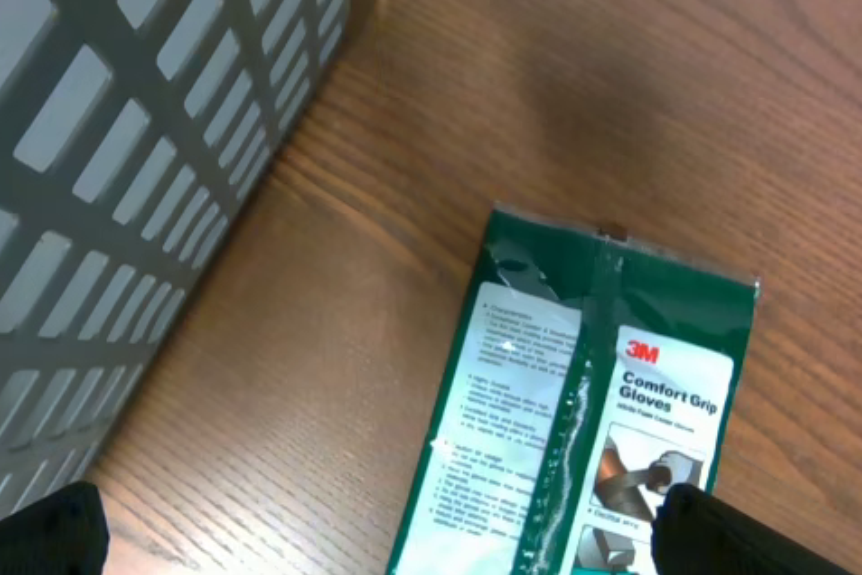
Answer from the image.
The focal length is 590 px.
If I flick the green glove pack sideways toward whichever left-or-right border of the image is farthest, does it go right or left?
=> left
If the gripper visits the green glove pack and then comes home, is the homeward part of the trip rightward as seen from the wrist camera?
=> no
